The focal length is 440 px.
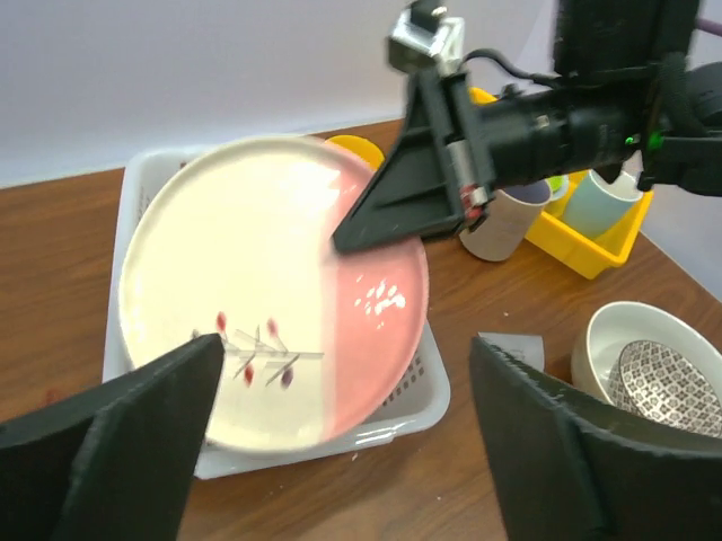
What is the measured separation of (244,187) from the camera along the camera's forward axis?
0.30m

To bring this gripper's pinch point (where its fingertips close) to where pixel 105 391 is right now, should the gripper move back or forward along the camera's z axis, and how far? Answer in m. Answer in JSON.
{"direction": "back", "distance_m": 0.055}

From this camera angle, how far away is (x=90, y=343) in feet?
1.42

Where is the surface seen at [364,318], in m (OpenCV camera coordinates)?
(-0.002, 0.028, 0.280)

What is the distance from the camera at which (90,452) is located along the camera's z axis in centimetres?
7.7

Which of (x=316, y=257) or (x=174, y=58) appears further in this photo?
(x=174, y=58)

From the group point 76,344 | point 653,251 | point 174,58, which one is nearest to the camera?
point 76,344

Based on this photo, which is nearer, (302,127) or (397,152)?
(397,152)

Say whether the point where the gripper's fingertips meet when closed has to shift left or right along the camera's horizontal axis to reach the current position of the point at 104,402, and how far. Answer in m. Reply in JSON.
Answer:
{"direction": "left", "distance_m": 0.045}

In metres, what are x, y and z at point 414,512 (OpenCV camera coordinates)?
(0.043, 0.220, 0.403)

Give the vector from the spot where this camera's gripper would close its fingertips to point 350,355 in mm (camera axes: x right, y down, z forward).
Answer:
(-3, 27, 129)

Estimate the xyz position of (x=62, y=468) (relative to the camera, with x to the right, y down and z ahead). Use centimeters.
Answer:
(-4.9, 3.1, 7.0)

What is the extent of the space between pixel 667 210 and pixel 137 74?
851 mm

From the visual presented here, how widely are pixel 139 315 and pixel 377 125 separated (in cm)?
60.2

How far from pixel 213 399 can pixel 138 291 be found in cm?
17.5

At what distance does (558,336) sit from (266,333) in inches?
16.92

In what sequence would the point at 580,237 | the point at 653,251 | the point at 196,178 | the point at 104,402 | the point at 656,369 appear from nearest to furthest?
the point at 104,402
the point at 196,178
the point at 656,369
the point at 580,237
the point at 653,251

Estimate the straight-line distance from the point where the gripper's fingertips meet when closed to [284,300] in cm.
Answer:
14.5

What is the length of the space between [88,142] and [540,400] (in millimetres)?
665

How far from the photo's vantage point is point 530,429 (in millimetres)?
93

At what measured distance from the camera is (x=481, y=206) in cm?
25.8

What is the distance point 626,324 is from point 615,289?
0.15m

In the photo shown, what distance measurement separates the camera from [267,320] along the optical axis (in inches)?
11.16

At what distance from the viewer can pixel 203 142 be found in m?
0.67

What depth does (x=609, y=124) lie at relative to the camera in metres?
0.26

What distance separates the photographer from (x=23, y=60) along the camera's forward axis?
47.6 cm

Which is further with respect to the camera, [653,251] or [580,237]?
[653,251]
